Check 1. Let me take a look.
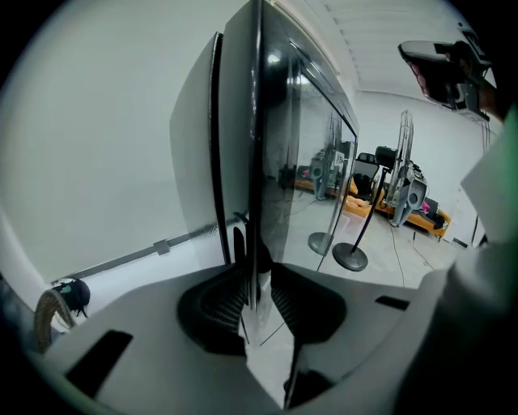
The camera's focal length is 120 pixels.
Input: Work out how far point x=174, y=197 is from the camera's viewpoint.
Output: 58.3 cm
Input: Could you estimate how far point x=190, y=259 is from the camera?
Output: 62.9 cm
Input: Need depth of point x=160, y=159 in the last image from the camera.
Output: 45.2 cm
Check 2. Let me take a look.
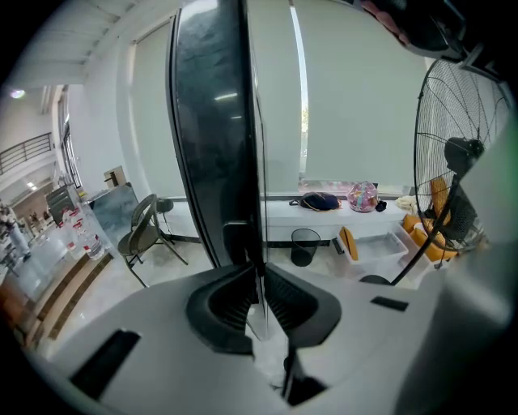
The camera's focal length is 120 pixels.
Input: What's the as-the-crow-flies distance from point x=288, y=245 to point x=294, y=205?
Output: 38.7 cm
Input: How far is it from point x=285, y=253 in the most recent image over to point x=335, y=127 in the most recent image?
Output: 116.9 cm
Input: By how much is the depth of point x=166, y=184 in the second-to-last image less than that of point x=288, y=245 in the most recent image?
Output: 59.6 cm
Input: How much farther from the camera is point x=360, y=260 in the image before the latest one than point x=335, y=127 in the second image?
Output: 19.0 cm
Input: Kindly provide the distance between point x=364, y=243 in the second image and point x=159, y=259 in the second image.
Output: 208.5 cm
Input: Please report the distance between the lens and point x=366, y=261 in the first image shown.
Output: 94.8 cm
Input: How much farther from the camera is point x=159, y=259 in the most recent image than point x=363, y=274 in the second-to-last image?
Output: 16.0 cm
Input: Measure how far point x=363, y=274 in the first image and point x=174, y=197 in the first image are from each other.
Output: 163.3 cm
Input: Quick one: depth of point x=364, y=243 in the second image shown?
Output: 93.0 cm
